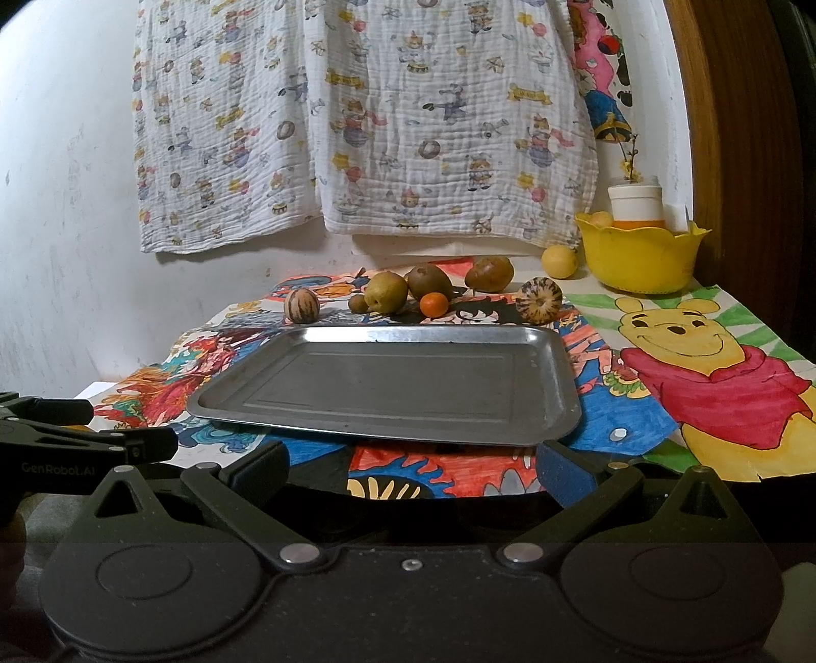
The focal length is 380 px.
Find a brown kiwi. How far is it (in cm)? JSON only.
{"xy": [428, 279], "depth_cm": 46.6}
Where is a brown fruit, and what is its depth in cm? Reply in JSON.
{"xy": [489, 274], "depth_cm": 52.1}
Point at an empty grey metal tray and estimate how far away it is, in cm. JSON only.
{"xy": [555, 357], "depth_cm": 29.6}
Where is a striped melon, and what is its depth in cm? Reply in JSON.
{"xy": [301, 305], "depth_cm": 48.1}
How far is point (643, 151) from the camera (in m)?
0.504
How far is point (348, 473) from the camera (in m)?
0.217
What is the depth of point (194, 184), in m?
0.660
